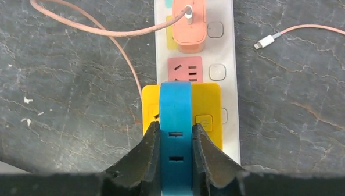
So which is further, point (x=166, y=188) or the pink charger at (x=190, y=28)?
a. the pink charger at (x=190, y=28) b. point (x=166, y=188)
-> a
Tell me how far into the scene the blue plug at (x=175, y=101) sits, measured from the camera.
a. 122 mm b. 521 mm c. 252 mm
-> a
Estimate the extra distance from the camera to point (x=251, y=25) compared with point (x=173, y=170).
a. 150 mm b. 288 mm c. 79 mm
-> a
Between point (x=214, y=124) and point (x=336, y=71), which is at greater depth?
a. point (x=336, y=71) b. point (x=214, y=124)
-> a
How far is point (x=64, y=86) from where the picture was taken?
a. 189 mm b. 291 mm
-> b
